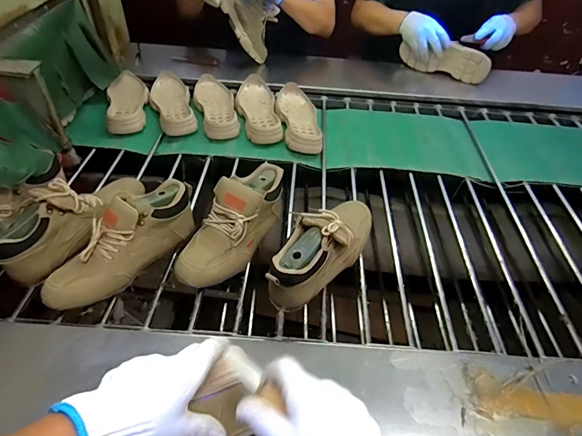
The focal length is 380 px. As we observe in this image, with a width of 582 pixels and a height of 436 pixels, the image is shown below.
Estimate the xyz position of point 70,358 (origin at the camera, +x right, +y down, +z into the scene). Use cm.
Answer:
(-30.0, 19.1, 51.6)

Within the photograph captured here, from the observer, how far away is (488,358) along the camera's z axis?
1.832 ft

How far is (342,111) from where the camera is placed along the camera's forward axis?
1.101 m

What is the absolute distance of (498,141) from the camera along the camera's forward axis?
3.394 ft

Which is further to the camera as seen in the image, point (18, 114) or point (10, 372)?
point (18, 114)

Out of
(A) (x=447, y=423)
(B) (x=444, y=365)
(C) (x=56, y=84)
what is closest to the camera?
(A) (x=447, y=423)

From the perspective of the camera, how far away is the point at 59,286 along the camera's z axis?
22.37 inches

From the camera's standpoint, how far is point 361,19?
4.220 ft

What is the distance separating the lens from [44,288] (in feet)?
1.876

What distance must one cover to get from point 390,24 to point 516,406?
3.746 ft

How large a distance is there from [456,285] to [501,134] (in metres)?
0.443

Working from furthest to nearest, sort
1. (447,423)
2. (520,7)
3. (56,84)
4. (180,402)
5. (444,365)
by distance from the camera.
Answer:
1. (520,7)
2. (56,84)
3. (444,365)
4. (447,423)
5. (180,402)

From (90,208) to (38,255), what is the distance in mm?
107

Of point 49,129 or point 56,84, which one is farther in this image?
point 56,84

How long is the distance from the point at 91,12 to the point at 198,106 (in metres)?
0.367

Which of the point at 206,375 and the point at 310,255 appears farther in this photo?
the point at 310,255

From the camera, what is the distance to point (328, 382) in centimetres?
36.6

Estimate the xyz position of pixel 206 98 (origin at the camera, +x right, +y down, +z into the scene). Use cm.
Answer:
(-23.5, -33.4, 105.6)

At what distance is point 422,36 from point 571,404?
105.4cm

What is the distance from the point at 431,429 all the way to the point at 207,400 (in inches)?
11.35

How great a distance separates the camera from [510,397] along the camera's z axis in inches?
20.17

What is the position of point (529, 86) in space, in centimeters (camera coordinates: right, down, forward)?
(75.2, -41.4, 119.2)

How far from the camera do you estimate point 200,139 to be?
3.062 feet
